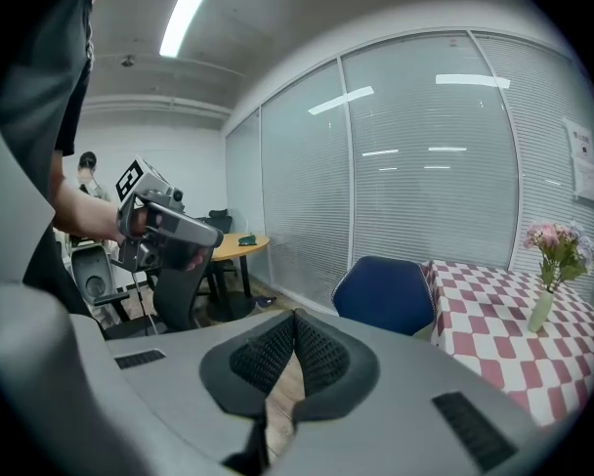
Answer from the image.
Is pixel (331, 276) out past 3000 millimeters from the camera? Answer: no
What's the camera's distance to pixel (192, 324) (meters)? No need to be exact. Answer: 0.67 meters
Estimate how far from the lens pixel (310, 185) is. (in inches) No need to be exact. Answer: 51 inches
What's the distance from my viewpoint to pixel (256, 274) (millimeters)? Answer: 2256 millimeters
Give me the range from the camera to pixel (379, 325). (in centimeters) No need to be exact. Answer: 63 centimeters
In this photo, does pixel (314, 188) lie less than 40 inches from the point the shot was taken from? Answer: no
